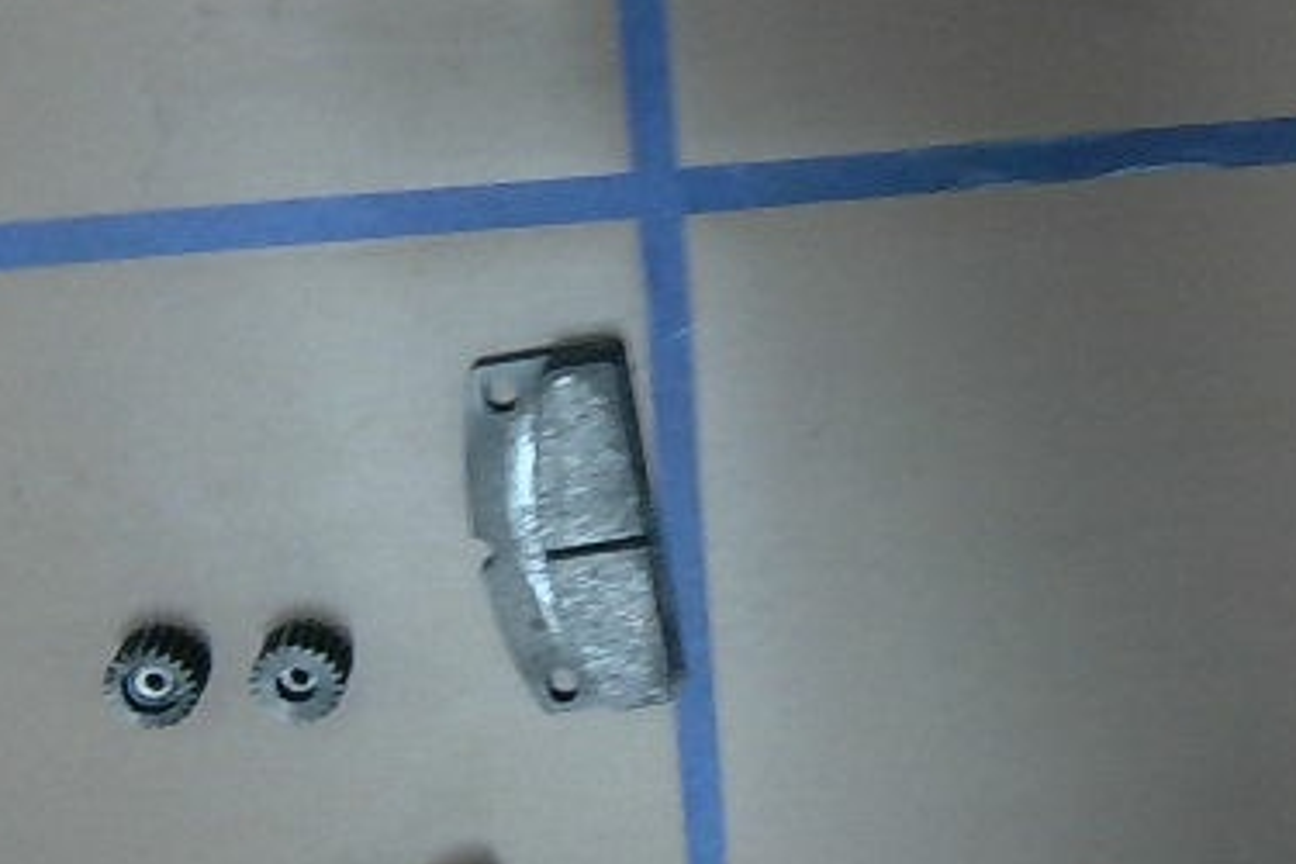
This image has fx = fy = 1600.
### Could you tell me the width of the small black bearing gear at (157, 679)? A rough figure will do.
21mm.

